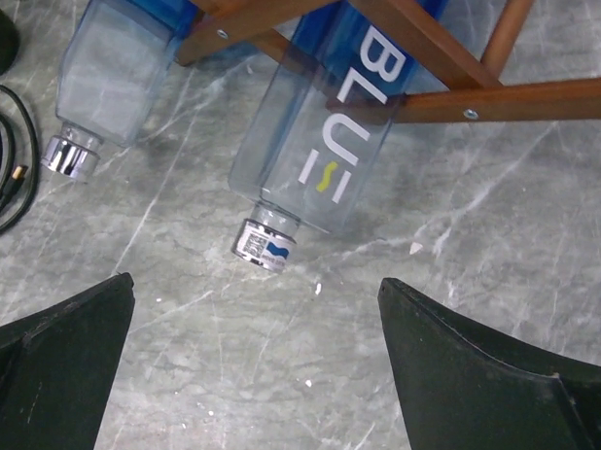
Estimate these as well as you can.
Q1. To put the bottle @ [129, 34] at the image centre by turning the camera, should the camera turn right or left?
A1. left

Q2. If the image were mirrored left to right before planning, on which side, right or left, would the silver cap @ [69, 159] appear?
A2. right

